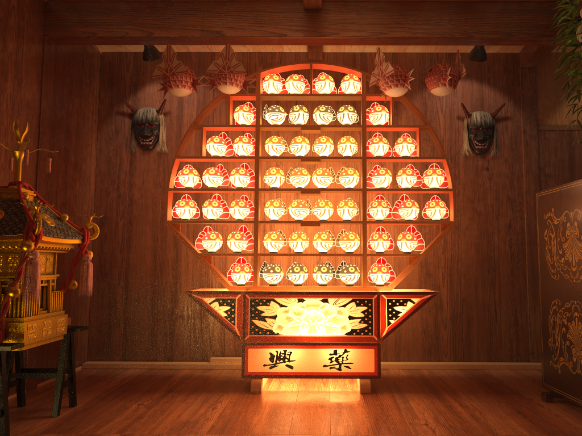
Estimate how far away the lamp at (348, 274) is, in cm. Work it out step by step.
Edges: (338, 266), (357, 280)
True span ≈ 16.2 cm
Span in the image = √((357 − 338)² + (280 − 266)²) = 24 px
Focal length ≈ 500 px
Distance = focal length × true span / span in the image = 500 × 16.2 / 24 = 337.5 cm
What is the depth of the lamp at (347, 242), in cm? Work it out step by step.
Edges: (338, 234), (357, 247)
True span ≈ 16.2 cm
Span in the image = √((357 − 338)² + (247 − 234)²) = 23 px
Distance = focal length × true span / span in the image = 500 × 16.2 / 23 = 352.2 cm
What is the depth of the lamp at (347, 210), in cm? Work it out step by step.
Edges: (338, 215), (356, 203)
True span ≈ 14.5 cm
Span in the image = √((356 − 338)² + (215 − 203)²) = 22 px
Distance = focal length × true span / span in the image = 500 × 14.5 / 22 = 329.5 cm
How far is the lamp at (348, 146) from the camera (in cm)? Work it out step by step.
Edges: (337, 146), (357, 146)
True span ≈ 14.2 cm
Span in the image = 357 − 337 = 20 px
Distance = focal length × true span / span in the image = 500 × 14.2 / 20 = 355.0 cm
